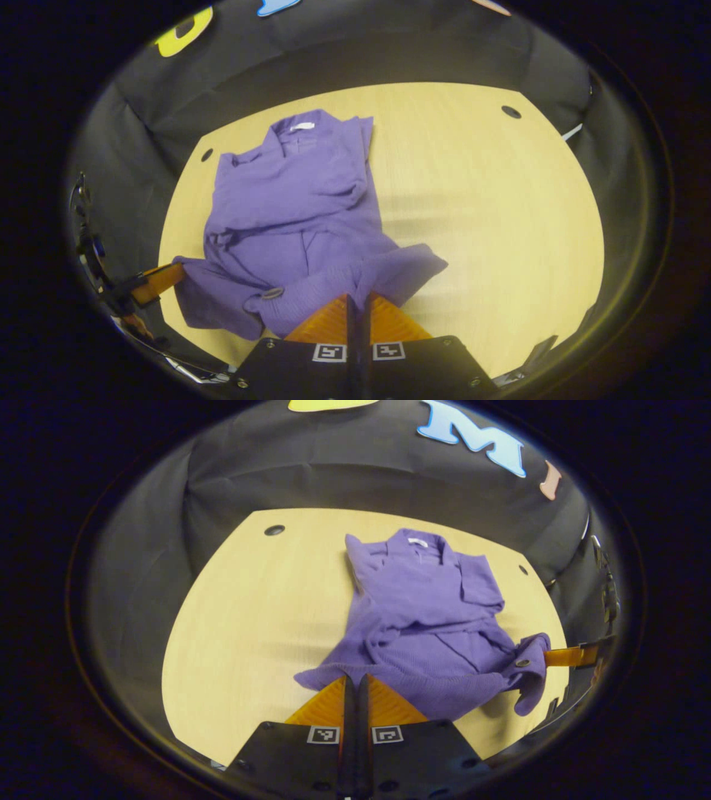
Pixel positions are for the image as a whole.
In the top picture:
> In three-dimensional space, how far apart are the table seen at (488, 215) and the garment seen at (296, 215) in centimetres? No need to be exact.
27 cm.
> In three-dimensional space, how far apart are the spot at (448, 74) and the spot at (333, 228) in centimetres? No need to be exact.
53 cm.
> In three-dimensional space, how far apart are the spot at (381, 191) and the spot at (507, 261) in centimetres? No need to be exact.
22 cm.
> In three-dimensional space, how far apart are the spot at (372, 252) and the spot at (252, 266) in centimetres? No need to be exact.
18 cm.
> Distance of the spot at (372, 252) from camera < 10 cm? Write 1 for yes and 0 for no.
0
> What's the distance to the spot at (381, 191) from the camera position in centimetres? No need to be exact.
29 cm.
> please estimate depth for the garment seen at (296, 215)
Measure in centimetres. No need to be exact.
24 cm.
